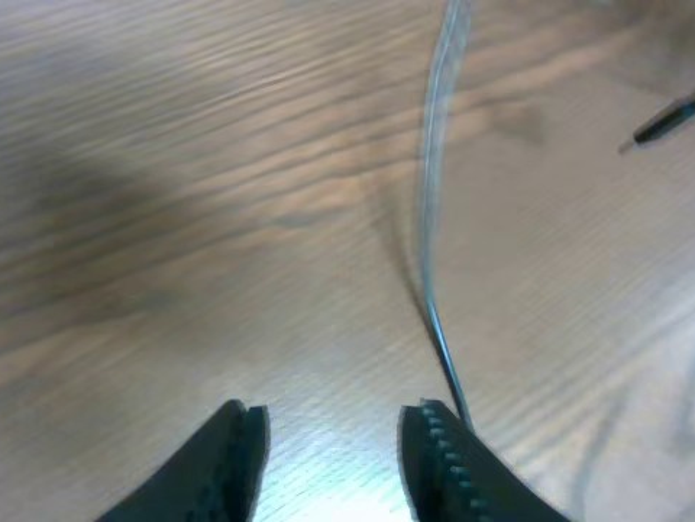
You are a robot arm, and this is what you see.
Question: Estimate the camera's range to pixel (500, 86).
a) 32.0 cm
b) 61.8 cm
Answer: a

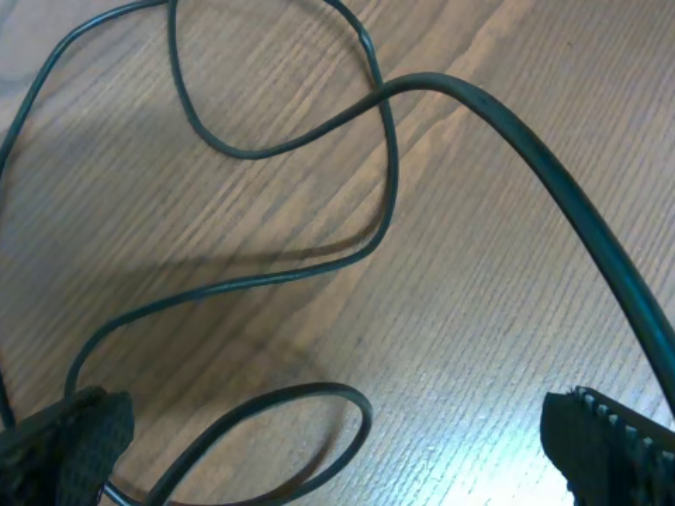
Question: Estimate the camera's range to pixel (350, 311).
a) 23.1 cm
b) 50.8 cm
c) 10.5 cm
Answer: a

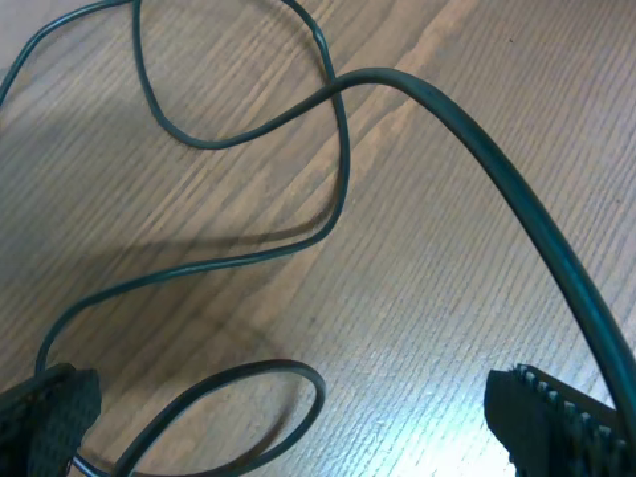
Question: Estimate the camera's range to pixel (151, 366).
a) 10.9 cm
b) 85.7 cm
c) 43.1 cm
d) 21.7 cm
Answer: d

